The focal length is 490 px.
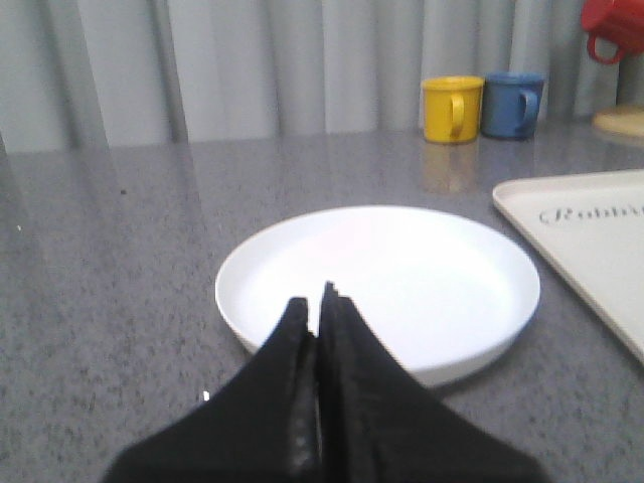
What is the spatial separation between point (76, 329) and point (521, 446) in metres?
0.242

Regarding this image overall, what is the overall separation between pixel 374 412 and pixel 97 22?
0.721 metres

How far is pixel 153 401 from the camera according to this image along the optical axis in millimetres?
231

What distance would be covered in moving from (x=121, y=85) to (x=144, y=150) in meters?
0.095

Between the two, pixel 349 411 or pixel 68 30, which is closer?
pixel 349 411

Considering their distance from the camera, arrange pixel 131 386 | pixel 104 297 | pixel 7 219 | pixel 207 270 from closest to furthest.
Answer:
pixel 131 386, pixel 104 297, pixel 207 270, pixel 7 219

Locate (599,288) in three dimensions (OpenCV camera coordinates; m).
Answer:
(0.163, 0.041, 0.293)

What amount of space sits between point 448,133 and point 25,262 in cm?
47.0

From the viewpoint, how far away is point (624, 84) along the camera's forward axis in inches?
27.85

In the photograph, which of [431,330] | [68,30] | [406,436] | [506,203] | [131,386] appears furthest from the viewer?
[68,30]

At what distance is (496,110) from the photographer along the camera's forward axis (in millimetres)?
614

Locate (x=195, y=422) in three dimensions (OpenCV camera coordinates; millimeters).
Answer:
(-17, 27, 67)

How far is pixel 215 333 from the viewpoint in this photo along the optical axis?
0.279 m

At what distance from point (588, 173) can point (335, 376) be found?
0.478 m

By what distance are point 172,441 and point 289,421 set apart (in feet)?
0.050

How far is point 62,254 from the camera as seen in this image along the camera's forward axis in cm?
38.8

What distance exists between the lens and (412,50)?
69.0cm

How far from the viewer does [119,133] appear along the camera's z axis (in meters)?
0.714

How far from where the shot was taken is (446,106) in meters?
0.601

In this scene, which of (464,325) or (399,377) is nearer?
(399,377)

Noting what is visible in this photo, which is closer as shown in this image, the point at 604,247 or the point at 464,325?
the point at 464,325

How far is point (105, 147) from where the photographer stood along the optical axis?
0.735 metres

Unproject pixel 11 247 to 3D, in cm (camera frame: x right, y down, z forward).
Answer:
(-25.5, 2.3, 40.7)
